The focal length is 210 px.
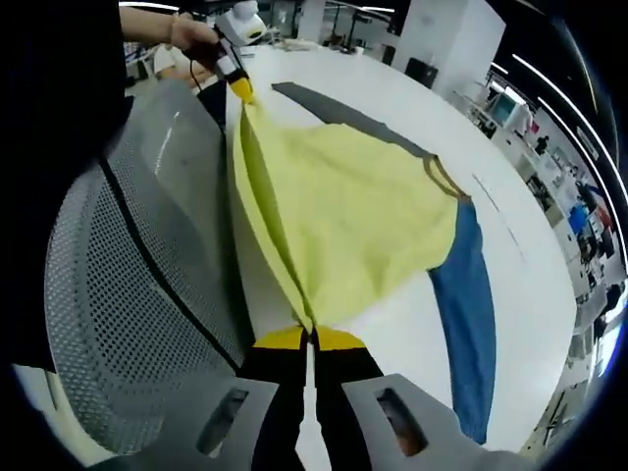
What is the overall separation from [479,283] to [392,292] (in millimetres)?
167

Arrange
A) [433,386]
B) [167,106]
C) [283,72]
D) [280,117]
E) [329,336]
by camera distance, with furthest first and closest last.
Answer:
[283,72] → [280,117] → [167,106] → [433,386] → [329,336]

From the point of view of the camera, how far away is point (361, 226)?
250 millimetres

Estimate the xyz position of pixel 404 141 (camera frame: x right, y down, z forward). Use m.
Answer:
(0.213, -0.212, 0.398)

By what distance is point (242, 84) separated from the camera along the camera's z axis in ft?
0.843

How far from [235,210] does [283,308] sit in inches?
5.25

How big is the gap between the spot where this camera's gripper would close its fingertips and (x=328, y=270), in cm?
8.7

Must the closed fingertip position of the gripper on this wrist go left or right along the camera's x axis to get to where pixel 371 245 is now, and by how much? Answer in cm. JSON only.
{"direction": "right", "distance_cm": 6.1}

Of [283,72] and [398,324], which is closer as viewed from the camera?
[398,324]

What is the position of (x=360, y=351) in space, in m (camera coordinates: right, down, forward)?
(0.021, 0.049, 0.076)

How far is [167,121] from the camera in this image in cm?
18.7

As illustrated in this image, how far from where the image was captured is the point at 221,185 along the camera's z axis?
0.859ft

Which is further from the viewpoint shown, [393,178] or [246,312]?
[393,178]

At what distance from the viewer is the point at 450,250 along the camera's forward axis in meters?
0.253

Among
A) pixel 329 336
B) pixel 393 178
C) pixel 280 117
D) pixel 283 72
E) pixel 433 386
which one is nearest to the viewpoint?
pixel 329 336

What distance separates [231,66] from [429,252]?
1.309 feet

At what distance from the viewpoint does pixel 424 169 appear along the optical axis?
13.80 inches

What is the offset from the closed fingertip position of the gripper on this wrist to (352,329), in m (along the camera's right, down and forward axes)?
(0.032, 0.038, 0.063)

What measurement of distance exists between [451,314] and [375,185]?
21.3cm

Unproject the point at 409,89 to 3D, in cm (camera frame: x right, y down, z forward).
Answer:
(48.7, -71.4, 74.0)

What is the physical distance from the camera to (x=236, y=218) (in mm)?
241

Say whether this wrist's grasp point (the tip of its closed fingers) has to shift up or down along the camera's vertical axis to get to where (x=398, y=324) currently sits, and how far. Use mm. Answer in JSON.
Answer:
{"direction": "down", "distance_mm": 41}

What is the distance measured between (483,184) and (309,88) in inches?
21.81

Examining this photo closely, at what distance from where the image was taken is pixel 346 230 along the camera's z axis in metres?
0.245

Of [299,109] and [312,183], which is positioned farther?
[299,109]

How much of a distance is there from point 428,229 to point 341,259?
145mm

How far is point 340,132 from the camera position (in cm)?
35.3
